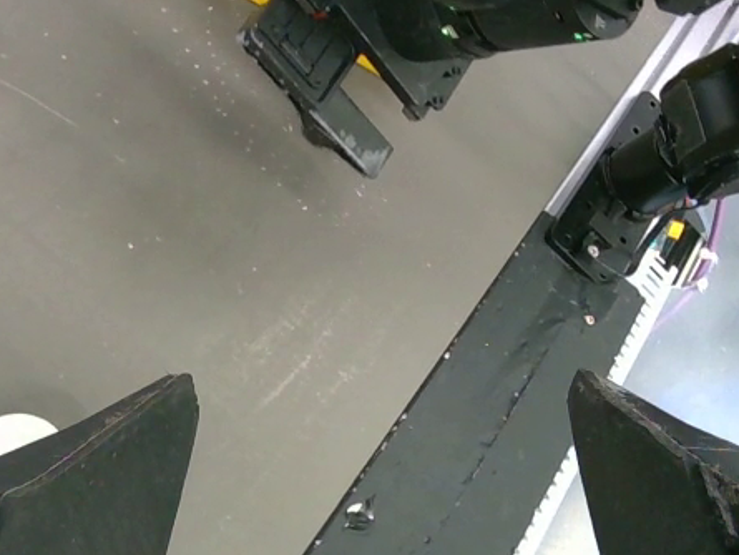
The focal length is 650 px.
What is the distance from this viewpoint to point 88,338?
35.4 cm

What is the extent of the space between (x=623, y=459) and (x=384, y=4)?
9.63 inches

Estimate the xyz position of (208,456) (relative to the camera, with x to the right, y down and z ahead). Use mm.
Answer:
(-91, 101, 361)

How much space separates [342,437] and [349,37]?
0.746ft

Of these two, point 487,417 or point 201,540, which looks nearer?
point 201,540

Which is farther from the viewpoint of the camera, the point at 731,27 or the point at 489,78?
the point at 731,27

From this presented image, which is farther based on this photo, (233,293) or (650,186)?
(650,186)

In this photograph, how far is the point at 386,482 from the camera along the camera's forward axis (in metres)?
0.395

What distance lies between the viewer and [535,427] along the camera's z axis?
1.467 feet

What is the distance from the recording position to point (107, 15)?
16.12 inches

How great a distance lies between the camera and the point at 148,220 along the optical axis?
0.385m

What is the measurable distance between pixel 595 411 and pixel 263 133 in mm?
344

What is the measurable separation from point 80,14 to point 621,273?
42.0cm

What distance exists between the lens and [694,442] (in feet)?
0.317

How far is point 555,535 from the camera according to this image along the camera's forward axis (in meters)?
0.432

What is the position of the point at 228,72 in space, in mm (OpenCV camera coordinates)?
(-93, -134, 433)

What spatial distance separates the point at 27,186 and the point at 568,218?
0.373 meters

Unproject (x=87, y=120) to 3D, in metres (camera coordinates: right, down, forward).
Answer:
(-0.167, -0.092, 0.387)

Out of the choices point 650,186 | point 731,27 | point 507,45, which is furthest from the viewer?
point 731,27

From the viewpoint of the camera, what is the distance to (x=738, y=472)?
85mm

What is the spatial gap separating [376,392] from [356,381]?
0.015 meters

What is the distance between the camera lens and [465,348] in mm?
444

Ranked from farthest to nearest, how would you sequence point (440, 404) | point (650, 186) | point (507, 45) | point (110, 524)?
point (650, 186)
point (440, 404)
point (507, 45)
point (110, 524)
